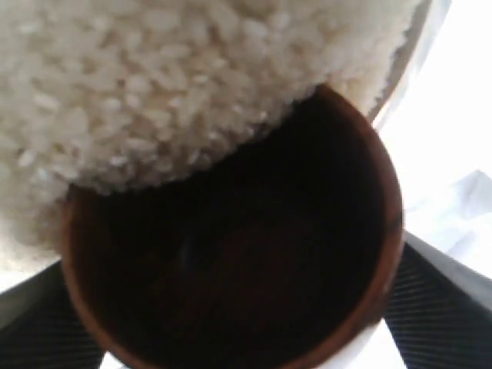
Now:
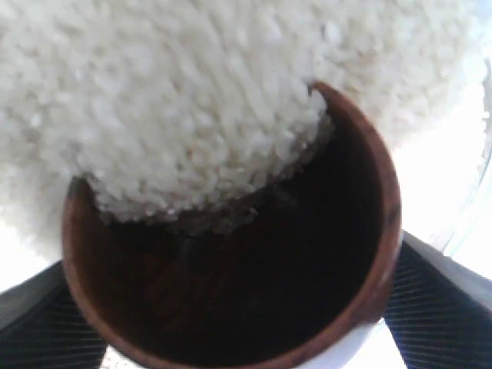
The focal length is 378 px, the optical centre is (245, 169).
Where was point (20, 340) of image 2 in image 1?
on the gripper
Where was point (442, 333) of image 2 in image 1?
on the gripper
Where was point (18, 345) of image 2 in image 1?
on the gripper
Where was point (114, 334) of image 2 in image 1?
on the gripper
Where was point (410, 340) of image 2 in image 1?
on the gripper
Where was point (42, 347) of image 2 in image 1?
on the gripper
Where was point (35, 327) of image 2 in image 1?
on the gripper
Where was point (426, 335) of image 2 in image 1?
on the gripper
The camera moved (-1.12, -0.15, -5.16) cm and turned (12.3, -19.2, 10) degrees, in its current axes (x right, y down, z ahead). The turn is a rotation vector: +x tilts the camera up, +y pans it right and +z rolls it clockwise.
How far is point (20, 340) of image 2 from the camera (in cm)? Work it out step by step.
Match in image 1: it moves with the camera, so can't triangulate
Depth by eye ≈ 7.3 cm
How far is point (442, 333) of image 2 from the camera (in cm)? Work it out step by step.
Match in image 1: it moves with the camera, so can't triangulate
Depth by eye ≈ 8.4 cm
